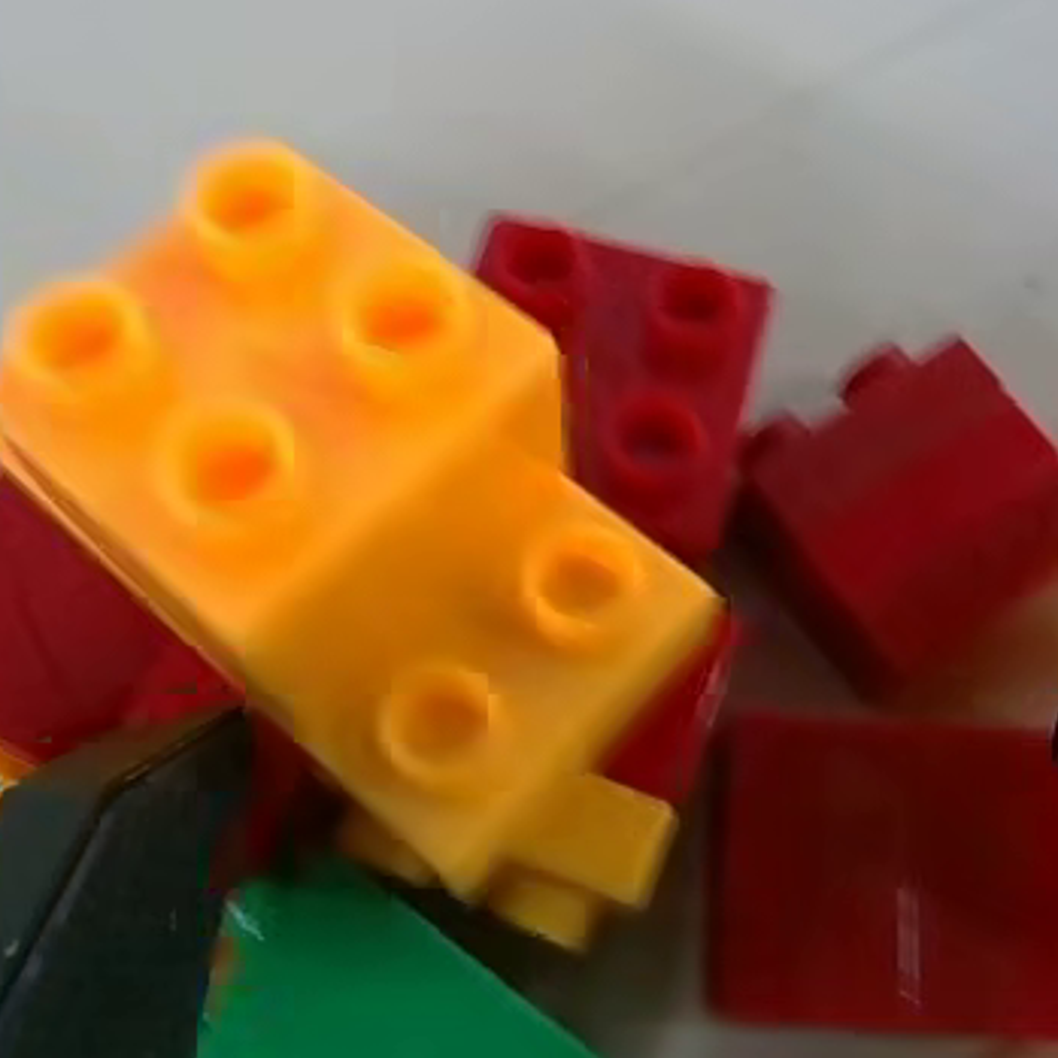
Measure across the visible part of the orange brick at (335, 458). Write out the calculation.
Physical size ≈ 5.5 cm
Edges: (124, 257), (620, 729)
Size in pixels = √((620 − 124)² + (729 − 257)²) = 685 px
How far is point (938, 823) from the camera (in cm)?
11.5
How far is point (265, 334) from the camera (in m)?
0.09
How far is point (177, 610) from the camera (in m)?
0.09
